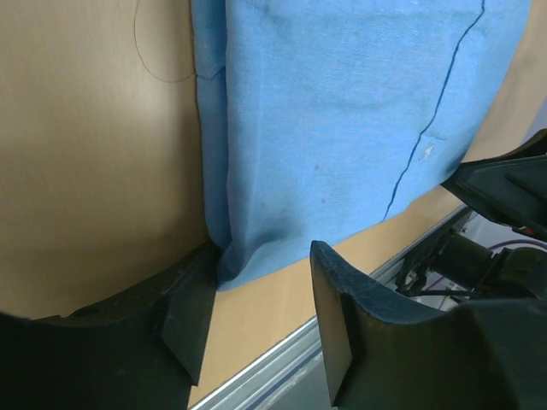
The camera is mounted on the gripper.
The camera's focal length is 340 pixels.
* **point-to-point distance the surface at 405,256–the surface at 304,150:** 29.8 cm
* **the surface at 304,150 depth from viewpoint:** 13.5 cm
* **camera depth of the surface at 161,266:** 13.0 cm
